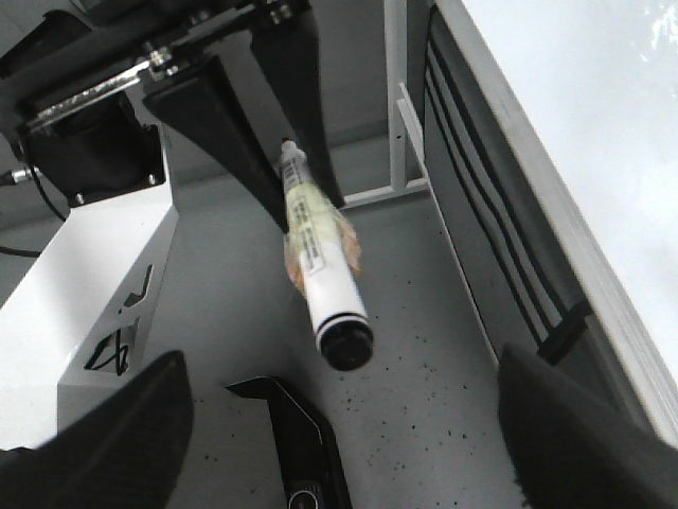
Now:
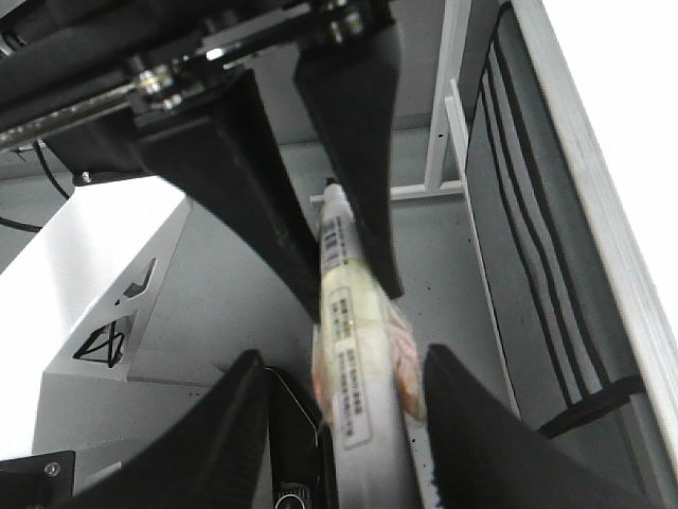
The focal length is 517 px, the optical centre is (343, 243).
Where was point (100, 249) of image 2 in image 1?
[99, 262]
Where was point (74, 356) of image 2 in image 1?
[85, 367]
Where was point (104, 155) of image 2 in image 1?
[95, 177]
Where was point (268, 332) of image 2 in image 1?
[260, 346]
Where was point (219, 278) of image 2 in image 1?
[206, 301]
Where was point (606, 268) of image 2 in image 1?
[539, 201]
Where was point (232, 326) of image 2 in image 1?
[225, 345]
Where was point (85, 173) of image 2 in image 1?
[78, 195]
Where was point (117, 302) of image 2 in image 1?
[119, 311]
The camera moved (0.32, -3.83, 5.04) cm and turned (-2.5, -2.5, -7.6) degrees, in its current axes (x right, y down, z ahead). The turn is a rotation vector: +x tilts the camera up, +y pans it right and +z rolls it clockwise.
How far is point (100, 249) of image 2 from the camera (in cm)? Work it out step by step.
Match in image 1: (99, 262)
Lens distortion: small
Without the rotation = (99, 262) rotated by (2.5, 2.5, 7.6) degrees = (127, 209)
Parallax in y = 209 - 249 = -40 px
Pixels from centre = 209 - 243 = -34 px
Depth = (focal length · move down - pixels from centre · move ahead) / parallax = (517 · (-3.83) - (-34) · 5.04) / (-40) = (-1980.11 - (-171.36)) / (-40) = -1808.75 / (-40) = 45.2 cm
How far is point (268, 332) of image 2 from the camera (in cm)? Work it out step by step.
Match in image 1: (260, 346)
Lens distortion: small
Without the rotation = (260, 346) rotated by (2.5, 2.5, 7.6) degrees = (272, 312)
Parallax in y = 312 - 332 = -20 px
Pixels from centre = 312 - 243 = 69 px
Depth = (focal length · move down - pixels from centre · move ahead) / parallax = (517 · (-3.83) - 69 · 5.04) / (-20) = (-1980.11 - 347.76) / (-20) = -2327.87 / (-20) = 116.4 cm
